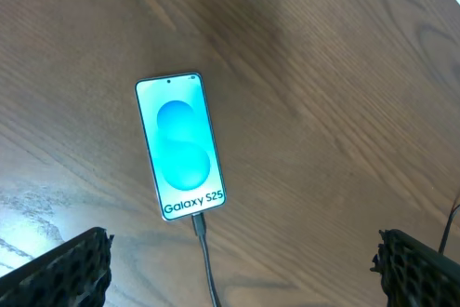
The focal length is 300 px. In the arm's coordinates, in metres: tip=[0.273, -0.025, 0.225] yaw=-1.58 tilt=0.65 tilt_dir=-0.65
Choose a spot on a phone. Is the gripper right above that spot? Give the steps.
Phone: at (170, 96)
Going straight down, the gripper lands at: (148, 182)
Offset right in the picture ≈ 0.018 m
Offset up in the picture ≈ 0.088 m
Picture right, in the arm's axes = (cos(yaw), sin(yaw)) = (cos(-1.58), sin(-1.58)) = (-0.009, -1.000)
Picture up, in the arm's axes = (-sin(yaw), cos(yaw)) = (1.000, -0.009)
Move = offset right × picture right + offset up × picture up = 0.018 × (-0.009, -1.000) + 0.088 × (1.000, -0.009) = (0.088, -0.019) m
Target = tip + move = (0.273, -0.025) + (0.088, -0.019) = (0.361, -0.044) m
Distance to move = √(0.088² + (-0.019)²) = 0.090 m
Lined up (within 0.02 m)? 0.090 ≥ 0.02, so no
